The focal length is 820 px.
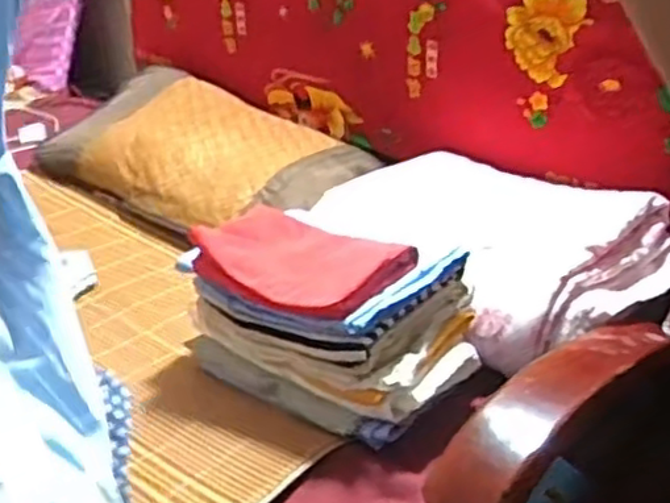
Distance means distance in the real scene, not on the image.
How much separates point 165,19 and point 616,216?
106.7 cm

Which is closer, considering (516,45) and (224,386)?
(224,386)

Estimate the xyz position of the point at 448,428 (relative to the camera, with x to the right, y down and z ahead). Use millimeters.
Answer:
(128, 200, 919)

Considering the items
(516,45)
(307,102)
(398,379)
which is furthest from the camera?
(307,102)

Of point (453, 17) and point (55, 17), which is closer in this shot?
point (453, 17)

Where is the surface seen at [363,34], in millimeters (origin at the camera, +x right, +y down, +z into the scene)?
(48, -357, 1354)

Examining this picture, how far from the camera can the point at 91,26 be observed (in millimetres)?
2049

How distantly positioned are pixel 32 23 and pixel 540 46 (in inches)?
50.08

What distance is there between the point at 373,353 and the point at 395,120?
2.215 feet

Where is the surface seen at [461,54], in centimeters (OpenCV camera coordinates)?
(19.0, -29.7, 122.8)

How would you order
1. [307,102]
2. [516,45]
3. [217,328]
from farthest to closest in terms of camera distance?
[307,102]
[516,45]
[217,328]

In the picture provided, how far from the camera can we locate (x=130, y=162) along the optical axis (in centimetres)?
137.3

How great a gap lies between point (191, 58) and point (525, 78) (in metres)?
0.767

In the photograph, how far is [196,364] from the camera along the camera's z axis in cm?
95.9

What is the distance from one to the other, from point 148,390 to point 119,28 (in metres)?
1.309

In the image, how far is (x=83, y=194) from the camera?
1.469 meters

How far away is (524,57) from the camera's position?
1.160 m

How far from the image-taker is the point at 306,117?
1.514m

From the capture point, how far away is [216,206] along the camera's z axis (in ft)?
4.197

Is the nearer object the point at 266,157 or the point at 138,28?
the point at 266,157

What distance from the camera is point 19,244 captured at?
1.357 feet

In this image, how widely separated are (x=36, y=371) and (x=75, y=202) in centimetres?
110.3

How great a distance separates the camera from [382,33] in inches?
52.14
